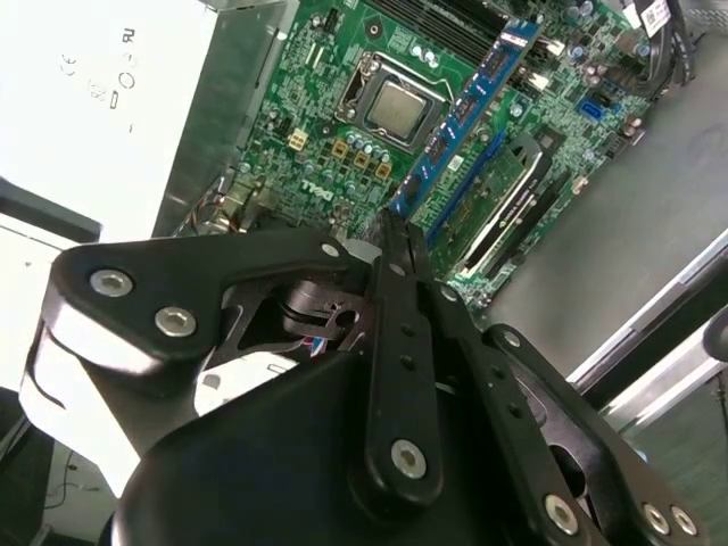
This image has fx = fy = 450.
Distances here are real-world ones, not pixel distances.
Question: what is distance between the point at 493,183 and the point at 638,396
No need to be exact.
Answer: roughly 35 centimeters

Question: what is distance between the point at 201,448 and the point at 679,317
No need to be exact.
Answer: roughly 24 centimeters

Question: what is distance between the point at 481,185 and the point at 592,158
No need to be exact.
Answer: roughly 9 centimeters

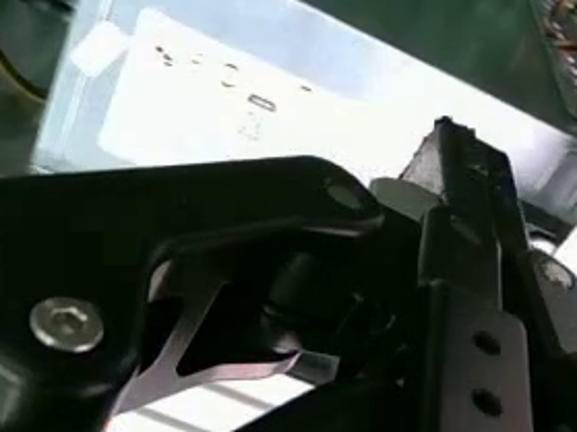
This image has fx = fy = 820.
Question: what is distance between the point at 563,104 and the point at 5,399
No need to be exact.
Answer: roughly 19 centimeters

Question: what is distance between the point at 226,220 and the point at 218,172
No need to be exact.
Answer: roughly 1 centimeter

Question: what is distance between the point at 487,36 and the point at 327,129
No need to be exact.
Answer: roughly 7 centimeters

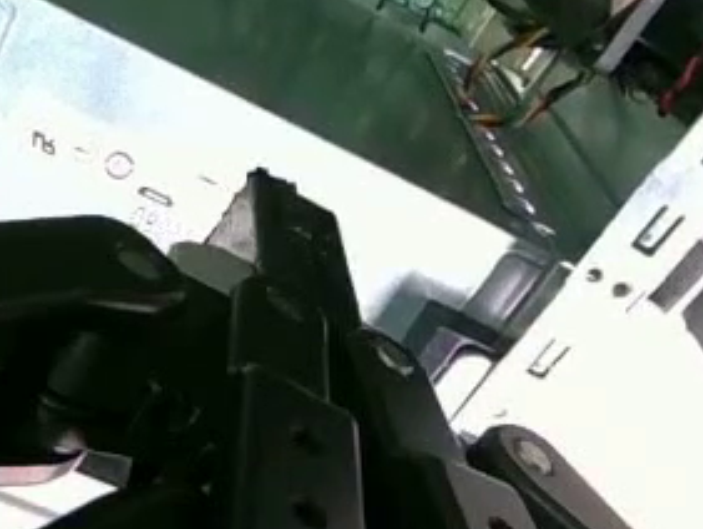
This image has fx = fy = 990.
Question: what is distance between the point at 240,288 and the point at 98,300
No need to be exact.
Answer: roughly 2 centimeters

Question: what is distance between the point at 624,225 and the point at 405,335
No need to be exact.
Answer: roughly 6 centimeters

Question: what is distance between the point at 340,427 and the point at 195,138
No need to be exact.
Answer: roughly 13 centimeters

